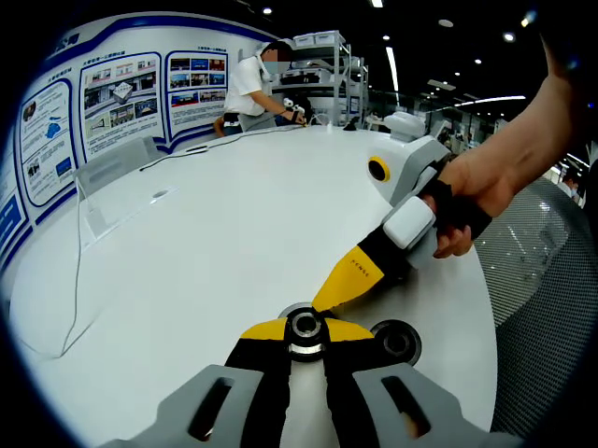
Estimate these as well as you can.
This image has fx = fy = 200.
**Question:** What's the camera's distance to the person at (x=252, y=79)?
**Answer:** 106.9 centimeters

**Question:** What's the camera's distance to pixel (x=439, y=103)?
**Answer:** 416.2 centimeters

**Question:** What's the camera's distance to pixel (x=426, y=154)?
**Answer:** 13.9 centimeters

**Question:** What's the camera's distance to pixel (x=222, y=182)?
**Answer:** 39.6 centimeters

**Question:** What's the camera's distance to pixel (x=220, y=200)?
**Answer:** 32.4 centimeters

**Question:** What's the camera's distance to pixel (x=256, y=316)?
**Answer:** 14.8 centimeters

